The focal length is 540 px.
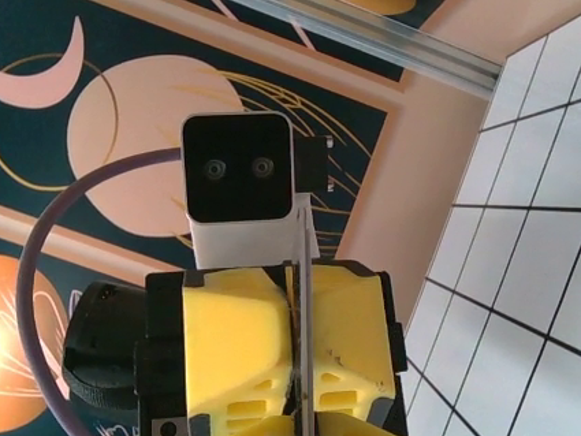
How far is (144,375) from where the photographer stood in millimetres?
192

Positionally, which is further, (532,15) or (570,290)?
(532,15)

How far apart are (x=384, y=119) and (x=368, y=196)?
4.36 inches

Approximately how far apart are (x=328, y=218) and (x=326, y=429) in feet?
2.283

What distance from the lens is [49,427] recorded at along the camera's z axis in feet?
2.501

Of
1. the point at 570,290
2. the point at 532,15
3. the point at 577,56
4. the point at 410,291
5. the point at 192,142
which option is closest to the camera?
the point at 192,142

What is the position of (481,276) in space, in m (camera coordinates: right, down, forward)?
(0.194, 0.060, 0.542)

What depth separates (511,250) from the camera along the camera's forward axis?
498 millimetres

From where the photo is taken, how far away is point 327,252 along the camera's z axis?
0.774m

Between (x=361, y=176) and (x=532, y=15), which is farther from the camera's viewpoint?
(x=361, y=176)

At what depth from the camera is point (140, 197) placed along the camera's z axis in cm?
76.2

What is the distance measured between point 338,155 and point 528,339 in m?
0.416

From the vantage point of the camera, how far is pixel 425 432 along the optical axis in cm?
53.6

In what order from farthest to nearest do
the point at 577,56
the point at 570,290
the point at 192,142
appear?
the point at 577,56
the point at 570,290
the point at 192,142

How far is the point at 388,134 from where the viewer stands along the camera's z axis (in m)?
0.773

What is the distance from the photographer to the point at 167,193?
76.5 centimetres

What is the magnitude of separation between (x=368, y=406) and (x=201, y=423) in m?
0.045

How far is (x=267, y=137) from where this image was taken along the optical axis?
20.4 cm

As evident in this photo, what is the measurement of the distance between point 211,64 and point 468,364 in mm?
517

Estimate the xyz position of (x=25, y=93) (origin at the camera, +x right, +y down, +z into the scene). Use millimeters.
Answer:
(-362, -169, 747)

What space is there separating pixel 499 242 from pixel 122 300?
0.387m

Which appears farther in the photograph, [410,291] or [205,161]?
[410,291]

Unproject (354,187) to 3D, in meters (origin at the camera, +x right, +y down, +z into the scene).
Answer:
(0.092, -0.042, 0.773)
